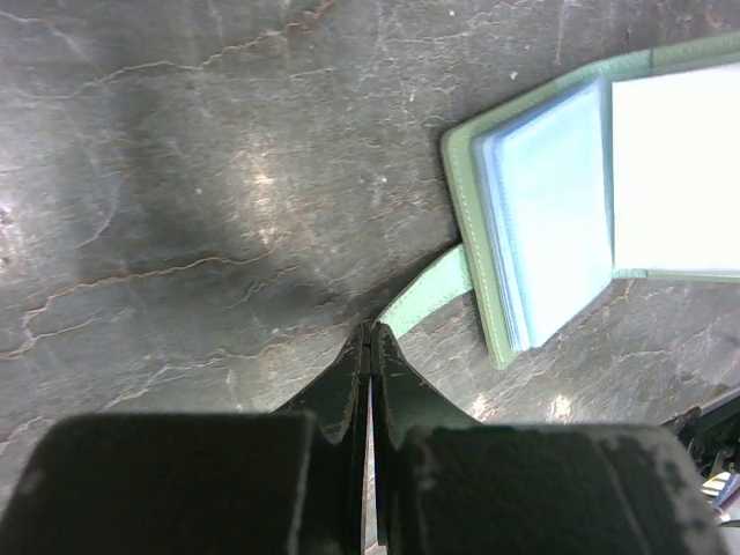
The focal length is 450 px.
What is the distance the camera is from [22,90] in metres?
0.098

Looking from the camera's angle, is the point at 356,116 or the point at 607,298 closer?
the point at 356,116

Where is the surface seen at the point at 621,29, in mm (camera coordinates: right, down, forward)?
(100, -102, 183)

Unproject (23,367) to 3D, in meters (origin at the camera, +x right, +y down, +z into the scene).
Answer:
(-0.090, 0.022, 0.114)

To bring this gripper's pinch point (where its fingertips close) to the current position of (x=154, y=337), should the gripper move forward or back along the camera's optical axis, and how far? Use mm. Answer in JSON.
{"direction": "back", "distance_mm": 21}

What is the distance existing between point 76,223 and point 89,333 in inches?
1.16

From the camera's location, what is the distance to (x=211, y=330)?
13.6 centimetres

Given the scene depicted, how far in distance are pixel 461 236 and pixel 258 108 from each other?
86 mm

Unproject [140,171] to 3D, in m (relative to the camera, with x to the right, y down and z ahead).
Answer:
(-0.060, -0.027, 0.113)

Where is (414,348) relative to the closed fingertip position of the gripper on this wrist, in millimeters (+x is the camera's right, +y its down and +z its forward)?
(17, 8, 31)

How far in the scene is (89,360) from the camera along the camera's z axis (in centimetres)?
12.1

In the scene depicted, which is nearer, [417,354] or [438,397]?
[438,397]

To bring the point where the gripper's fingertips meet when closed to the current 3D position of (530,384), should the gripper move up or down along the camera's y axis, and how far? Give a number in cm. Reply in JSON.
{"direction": "down", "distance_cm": 3.4}

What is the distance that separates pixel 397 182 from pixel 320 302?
4.8 cm

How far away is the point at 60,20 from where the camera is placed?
97 mm

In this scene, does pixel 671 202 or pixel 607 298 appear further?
pixel 607 298

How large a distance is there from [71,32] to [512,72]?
13.4 cm

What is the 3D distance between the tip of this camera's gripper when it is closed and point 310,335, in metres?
0.021

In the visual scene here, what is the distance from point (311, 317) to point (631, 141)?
15.1cm

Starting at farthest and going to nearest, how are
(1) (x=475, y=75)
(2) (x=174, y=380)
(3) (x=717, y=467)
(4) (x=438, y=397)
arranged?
1. (3) (x=717, y=467)
2. (1) (x=475, y=75)
3. (2) (x=174, y=380)
4. (4) (x=438, y=397)

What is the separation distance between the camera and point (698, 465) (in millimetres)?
368

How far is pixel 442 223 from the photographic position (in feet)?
0.549

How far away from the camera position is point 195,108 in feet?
0.378

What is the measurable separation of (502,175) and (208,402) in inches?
4.83

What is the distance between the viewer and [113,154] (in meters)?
0.109

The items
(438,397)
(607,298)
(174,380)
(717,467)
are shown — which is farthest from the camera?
(717,467)

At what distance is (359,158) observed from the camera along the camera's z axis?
14.3 cm
